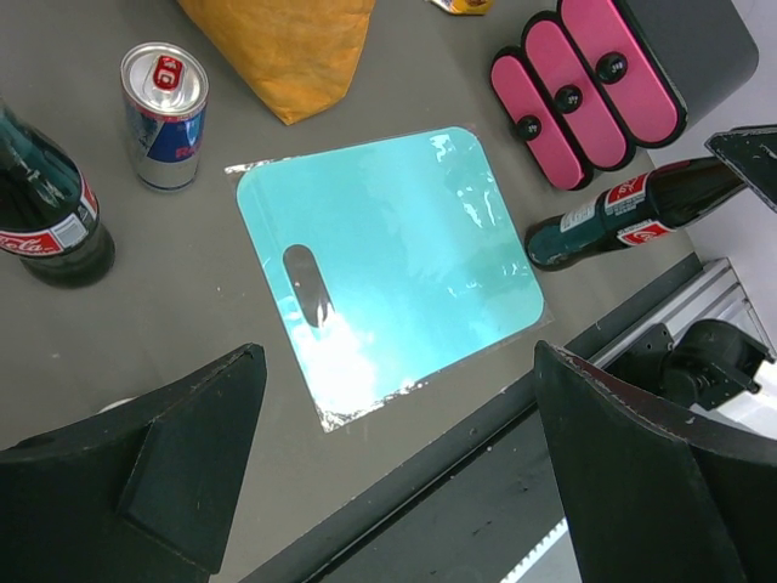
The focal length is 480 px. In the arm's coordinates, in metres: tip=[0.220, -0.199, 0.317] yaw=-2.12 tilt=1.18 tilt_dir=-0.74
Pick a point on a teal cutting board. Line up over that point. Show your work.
Teal cutting board: at (392, 258)
Going straight down, the gripper lands at: (256, 397)
Gap right in the image ~ 0.128 m
Gap up in the image ~ 0.146 m
Image right, in the arm's axes = (cos(yaw), sin(yaw)) = (cos(-2.12), sin(-2.12)) = (-0.522, -0.853)
Image up, in the arm's axes = (-sin(yaw), cos(yaw)) = (0.853, -0.522)
Move = gap right * image right + gap up * image up = 0.128 * (-0.522, -0.853) + 0.146 * (0.853, -0.522) = (0.058, -0.185) m
Goal = tip + move = (0.220, -0.199) + (0.058, -0.185) = (0.278, -0.384) m
Distance to move = sqrt(0.058**2 + (-0.185)**2) = 0.194 m
Lined up already (within 0.02 m)? 0.194 >= 0.02, so no
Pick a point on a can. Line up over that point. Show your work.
Can: at (163, 79)
Going straight down, the gripper lands at: (256, 397)
Gap right in the image ~ -0.094 m
Gap up in the image ~ 0.191 m
Image right, in the arm's axes = (cos(yaw), sin(yaw)) = (cos(-2.12), sin(-2.12)) = (-0.522, -0.853)
Image up, in the arm's axes = (-sin(yaw), cos(yaw)) = (0.853, -0.522)
Move = gap right * image right + gap up * image up = -0.094 * (-0.522, -0.853) + 0.191 * (0.853, -0.522) = (0.212, -0.020) m
Goal = tip + move = (0.220, -0.199) + (0.212, -0.020) = (0.432, -0.219) m
Distance to move = sqrt(0.212**2 + (-0.020)**2) = 0.213 m
Lined up already (within 0.02 m)? 0.213 >= 0.02, so no
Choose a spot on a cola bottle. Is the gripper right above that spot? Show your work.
Cola bottle: at (670, 197)
Going straight down, the gripper lands at: (256, 397)
Gap right in the image ~ 0.323 m
Gap up in the image ~ 0.175 m
Image right, in the arm's axes = (cos(yaw), sin(yaw)) = (cos(-2.12), sin(-2.12)) = (-0.522, -0.853)
Image up, in the arm's axes = (-sin(yaw), cos(yaw)) = (0.853, -0.522)
Move = gap right * image right + gap up * image up = 0.323 * (-0.522, -0.853) + 0.175 * (0.853, -0.522) = (-0.019, -0.367) m
Goal = tip + move = (0.220, -0.199) + (-0.019, -0.367) = (0.201, -0.566) m
Distance to move = sqrt((-0.019)**2 + (-0.367)**2) = 0.367 m
Lined up (within 0.02 m)? 0.367 >= 0.02, so no
